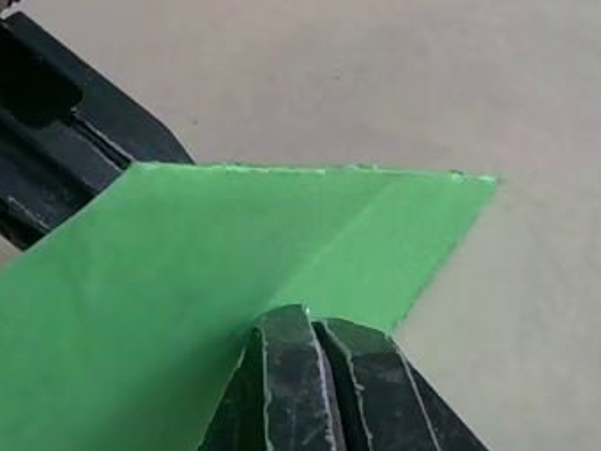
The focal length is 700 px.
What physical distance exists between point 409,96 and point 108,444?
0.359 ft

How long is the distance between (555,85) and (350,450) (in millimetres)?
121

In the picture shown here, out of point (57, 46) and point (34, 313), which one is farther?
point (57, 46)

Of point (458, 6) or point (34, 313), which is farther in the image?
point (458, 6)

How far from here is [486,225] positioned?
139 mm

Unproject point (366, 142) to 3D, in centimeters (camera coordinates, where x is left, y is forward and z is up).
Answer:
(-1.5, 16.3, 1.9)

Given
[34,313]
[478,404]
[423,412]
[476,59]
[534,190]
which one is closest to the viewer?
[423,412]

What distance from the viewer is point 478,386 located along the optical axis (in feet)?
0.393

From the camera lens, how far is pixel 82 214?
102mm

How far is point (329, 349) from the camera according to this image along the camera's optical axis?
8.3 cm

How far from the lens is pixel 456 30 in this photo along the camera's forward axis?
0.180m

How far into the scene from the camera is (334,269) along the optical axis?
0.116 metres

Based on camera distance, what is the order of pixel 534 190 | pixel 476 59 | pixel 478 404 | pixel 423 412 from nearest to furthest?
1. pixel 423 412
2. pixel 478 404
3. pixel 534 190
4. pixel 476 59

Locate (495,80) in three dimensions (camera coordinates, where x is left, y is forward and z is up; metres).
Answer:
(-0.046, 0.166, 0.034)

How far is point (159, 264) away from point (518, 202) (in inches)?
2.98

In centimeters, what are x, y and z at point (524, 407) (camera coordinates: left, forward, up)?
(-3.7, 11.6, -3.1)

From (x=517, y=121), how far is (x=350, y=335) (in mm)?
89

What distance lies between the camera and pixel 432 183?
130 mm

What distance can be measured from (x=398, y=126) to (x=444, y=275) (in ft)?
0.145

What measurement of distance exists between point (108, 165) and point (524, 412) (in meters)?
0.082

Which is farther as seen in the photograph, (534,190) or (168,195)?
(534,190)

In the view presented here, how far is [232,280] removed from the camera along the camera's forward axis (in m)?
0.109

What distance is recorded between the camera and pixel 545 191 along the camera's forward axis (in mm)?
142
